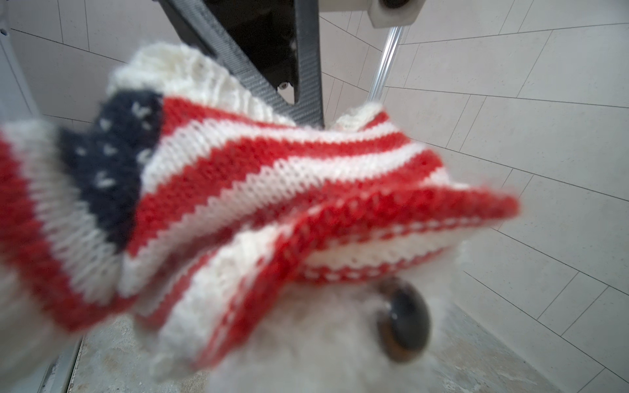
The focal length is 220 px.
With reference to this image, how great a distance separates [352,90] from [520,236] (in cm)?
61.5

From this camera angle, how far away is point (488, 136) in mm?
534

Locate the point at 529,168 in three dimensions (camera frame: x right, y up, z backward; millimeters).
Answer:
(488, 87, -476)

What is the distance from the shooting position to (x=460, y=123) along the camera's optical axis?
585mm

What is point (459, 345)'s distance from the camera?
1.458 feet

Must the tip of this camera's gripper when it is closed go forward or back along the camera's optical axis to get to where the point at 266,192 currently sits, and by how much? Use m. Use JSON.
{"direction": "back", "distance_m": 0.048}

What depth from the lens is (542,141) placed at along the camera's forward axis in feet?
1.506

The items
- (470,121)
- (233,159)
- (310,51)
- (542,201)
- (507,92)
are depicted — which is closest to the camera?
(233,159)

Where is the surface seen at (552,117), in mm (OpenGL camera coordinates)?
(504, 178, -447)

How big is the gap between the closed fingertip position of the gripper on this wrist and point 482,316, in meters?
0.652

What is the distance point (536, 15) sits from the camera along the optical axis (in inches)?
18.40

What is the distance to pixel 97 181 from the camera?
0.161 ft

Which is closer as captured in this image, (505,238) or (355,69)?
(505,238)

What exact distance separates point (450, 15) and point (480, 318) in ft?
2.463

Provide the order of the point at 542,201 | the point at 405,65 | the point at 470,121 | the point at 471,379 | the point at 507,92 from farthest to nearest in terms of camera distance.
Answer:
the point at 405,65 > the point at 470,121 > the point at 507,92 > the point at 542,201 > the point at 471,379

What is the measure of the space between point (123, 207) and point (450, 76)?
0.789 metres

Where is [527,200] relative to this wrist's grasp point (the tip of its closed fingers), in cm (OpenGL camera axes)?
(48.7, 7.4, -38.5)

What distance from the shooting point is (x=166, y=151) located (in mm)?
51

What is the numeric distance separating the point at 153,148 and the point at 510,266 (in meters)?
0.689

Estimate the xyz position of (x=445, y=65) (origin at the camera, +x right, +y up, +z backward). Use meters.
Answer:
(0.397, 0.382, -0.616)

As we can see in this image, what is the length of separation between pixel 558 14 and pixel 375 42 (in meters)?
0.426

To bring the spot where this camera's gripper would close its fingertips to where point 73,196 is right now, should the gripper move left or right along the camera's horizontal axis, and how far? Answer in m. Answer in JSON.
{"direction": "left", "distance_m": 0.049}

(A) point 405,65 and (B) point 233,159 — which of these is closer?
(B) point 233,159

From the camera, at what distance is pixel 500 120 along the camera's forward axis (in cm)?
51.5

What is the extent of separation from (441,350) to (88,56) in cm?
89.3

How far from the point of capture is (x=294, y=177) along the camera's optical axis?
0.151 feet

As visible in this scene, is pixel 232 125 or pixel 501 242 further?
pixel 501 242
